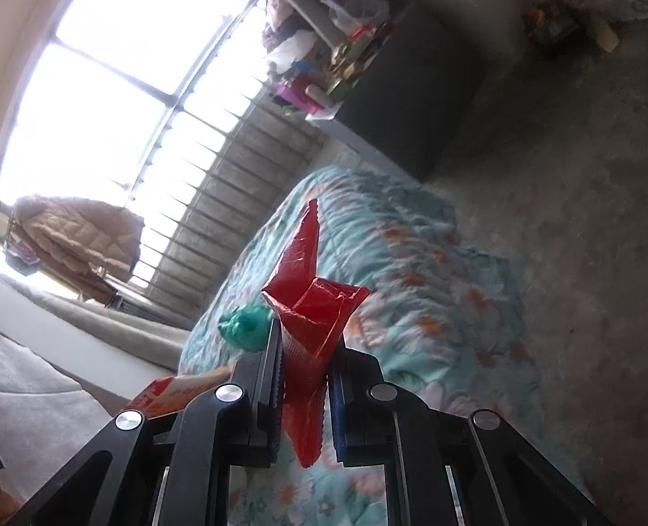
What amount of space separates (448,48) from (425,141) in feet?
1.22

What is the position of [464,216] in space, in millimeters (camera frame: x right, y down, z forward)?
(406, -130, 895)

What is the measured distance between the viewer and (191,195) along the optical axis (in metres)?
2.24

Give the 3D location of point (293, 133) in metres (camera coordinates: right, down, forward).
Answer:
(-0.213, -0.914, 2.216)

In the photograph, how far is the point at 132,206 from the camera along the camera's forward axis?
215.4cm

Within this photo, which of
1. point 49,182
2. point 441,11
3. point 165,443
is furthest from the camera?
point 49,182

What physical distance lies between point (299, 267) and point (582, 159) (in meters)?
0.83

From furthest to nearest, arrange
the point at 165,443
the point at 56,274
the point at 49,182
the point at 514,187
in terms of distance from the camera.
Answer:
the point at 49,182 > the point at 56,274 > the point at 514,187 > the point at 165,443

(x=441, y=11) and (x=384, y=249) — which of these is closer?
(x=384, y=249)

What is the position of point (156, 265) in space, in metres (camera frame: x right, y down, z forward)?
(-1.329, 0.029, 2.404)

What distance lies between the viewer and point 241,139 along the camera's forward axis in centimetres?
215.2

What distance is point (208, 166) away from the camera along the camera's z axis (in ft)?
7.15

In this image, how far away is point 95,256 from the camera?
5.464ft

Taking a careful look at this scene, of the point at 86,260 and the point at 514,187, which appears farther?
the point at 86,260

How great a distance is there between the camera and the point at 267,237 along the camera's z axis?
1.814ft

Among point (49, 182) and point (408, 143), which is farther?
point (49, 182)

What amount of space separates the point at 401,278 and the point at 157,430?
241 mm

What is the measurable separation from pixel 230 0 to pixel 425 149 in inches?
74.41

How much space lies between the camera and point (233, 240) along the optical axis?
248.0 cm

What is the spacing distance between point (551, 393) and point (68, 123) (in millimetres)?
2971

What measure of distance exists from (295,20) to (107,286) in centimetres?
185.6

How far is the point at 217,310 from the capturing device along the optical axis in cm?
62.2

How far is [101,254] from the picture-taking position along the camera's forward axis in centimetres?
172.5
